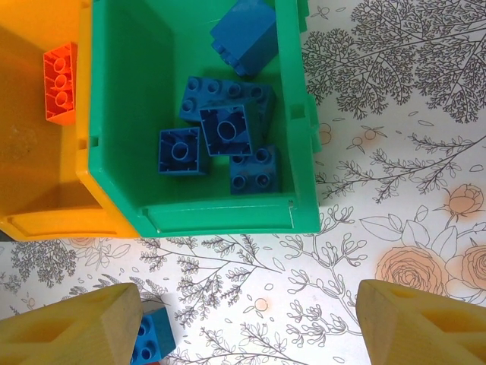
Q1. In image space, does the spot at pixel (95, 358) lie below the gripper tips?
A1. yep

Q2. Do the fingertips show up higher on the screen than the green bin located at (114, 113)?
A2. nope

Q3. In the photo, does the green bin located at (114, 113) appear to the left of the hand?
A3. yep

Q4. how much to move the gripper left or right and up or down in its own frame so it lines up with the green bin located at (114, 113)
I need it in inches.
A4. left by 3.0 in, up by 1.4 in

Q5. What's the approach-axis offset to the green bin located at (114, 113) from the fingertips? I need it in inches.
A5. 4.1 in

